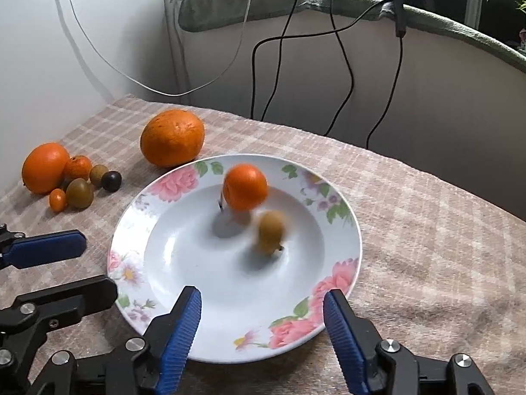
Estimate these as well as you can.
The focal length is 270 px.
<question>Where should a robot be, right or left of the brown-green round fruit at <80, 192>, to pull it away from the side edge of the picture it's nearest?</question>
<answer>Right</answer>
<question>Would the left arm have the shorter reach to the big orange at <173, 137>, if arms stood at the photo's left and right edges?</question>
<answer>Yes</answer>
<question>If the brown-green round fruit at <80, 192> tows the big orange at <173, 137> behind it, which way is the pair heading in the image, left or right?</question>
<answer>Left</answer>
